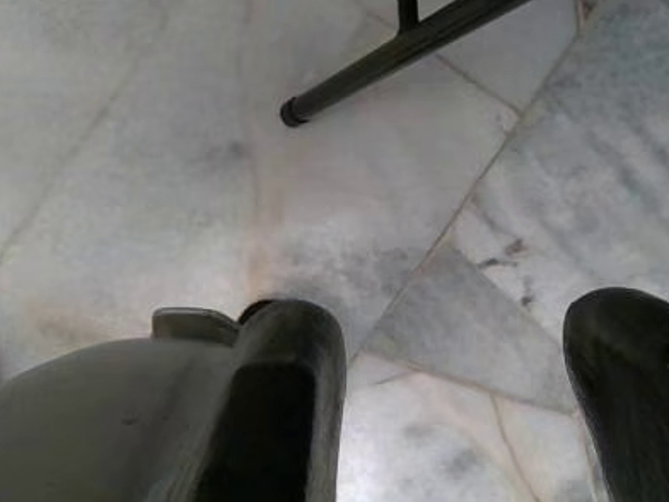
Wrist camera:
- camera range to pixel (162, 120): 24.5 inches.
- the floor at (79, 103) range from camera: 24.6 inches.
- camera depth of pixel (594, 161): 25.5 inches.
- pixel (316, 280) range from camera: 25.3 inches.
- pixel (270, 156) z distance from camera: 25.3 inches.
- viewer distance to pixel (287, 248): 25.3 inches.
